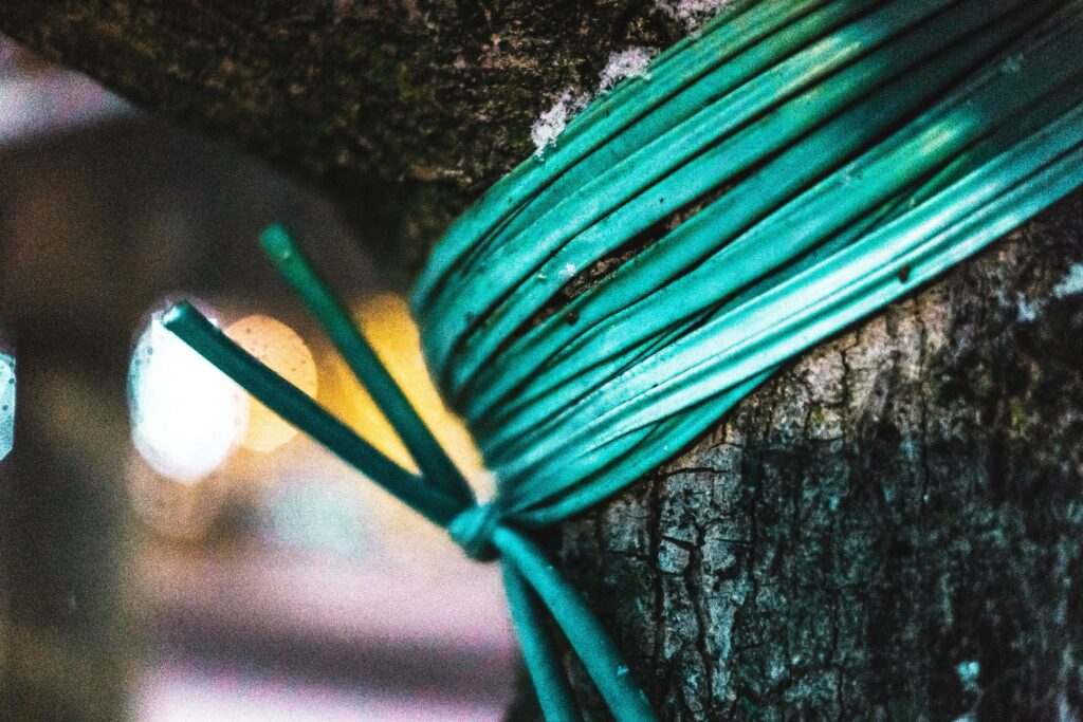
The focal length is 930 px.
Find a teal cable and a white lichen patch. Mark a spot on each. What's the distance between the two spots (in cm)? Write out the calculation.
Teal cable: pixel (364, 362), depth ≈ 15.3 cm
White lichen patch: pixel (581, 99), depth ≈ 13.4 cm
Offset in the image plane ≈ 5.2 cm
Depth offset = 15.3 - 13.4 = 1.9 cm
Straight-line distance = √(offset in the image plane² + depth offset²) = √(5.2² + 1.9²) = 5.5 cm
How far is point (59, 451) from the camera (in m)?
0.178
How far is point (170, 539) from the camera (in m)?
0.200
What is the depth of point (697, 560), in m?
0.131
